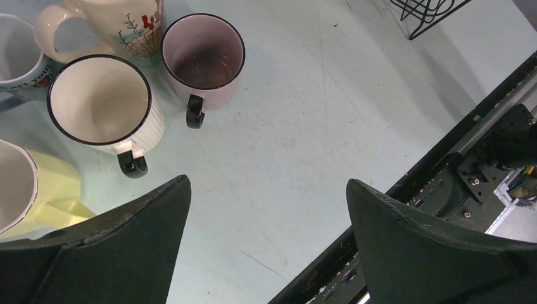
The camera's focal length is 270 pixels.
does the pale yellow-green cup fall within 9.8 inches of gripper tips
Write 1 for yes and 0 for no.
1
